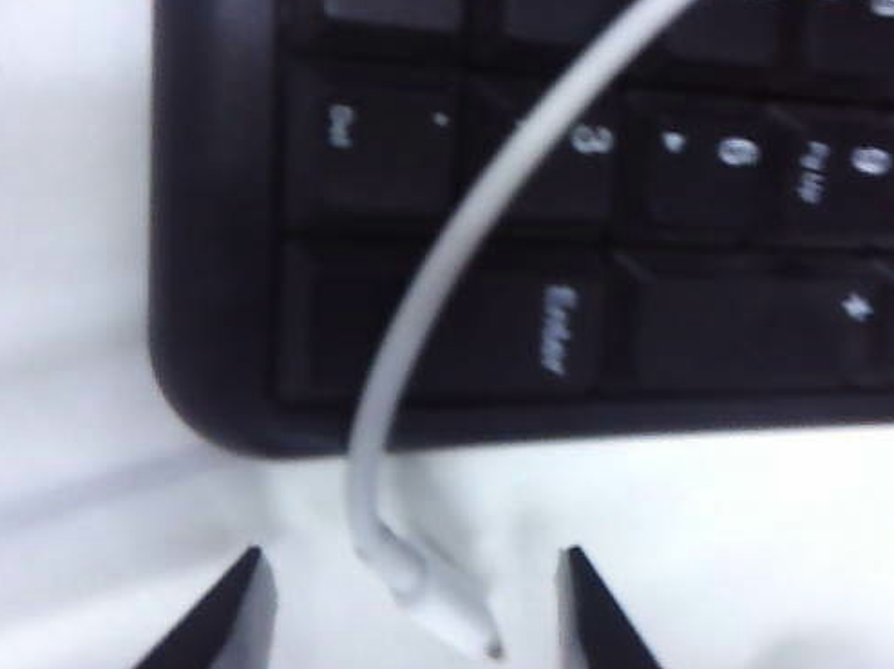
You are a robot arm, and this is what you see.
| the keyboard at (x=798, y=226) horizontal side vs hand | Right |
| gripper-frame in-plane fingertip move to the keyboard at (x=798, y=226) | Right: 0.05 meters, up: 0.03 meters |
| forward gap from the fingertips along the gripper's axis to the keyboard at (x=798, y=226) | 0.03 meters |
